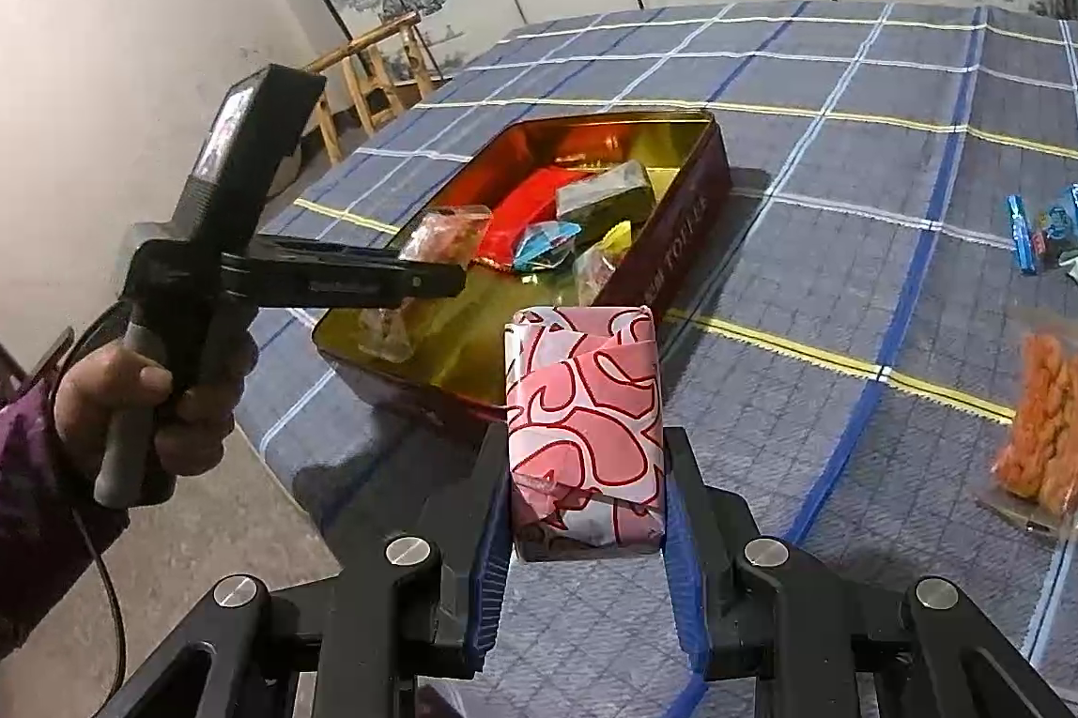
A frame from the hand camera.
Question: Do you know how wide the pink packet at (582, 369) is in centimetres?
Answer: Approximately 2.9 centimetres

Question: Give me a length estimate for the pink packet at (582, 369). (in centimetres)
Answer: Approximately 4.9 centimetres

